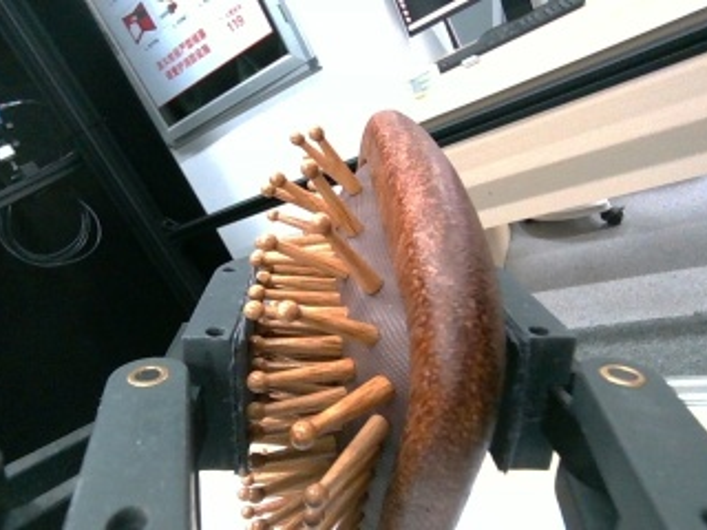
How far into the scene is point (354, 98), counting from the camera? A rough figure will do. -> about 127 centimetres
I'd like the distance from the camera to point (283, 486). A rough figure will do. -> about 9 centimetres
Compute the depth of point (246, 215) in camera coordinates. A rough figure will do. -> about 123 centimetres
Tell me the distance from the viewpoint to point (500, 186). A rough figure will do. -> about 130 centimetres
Can you measure point (500, 186) to point (354, 98)? A rough figure will do. -> about 45 centimetres
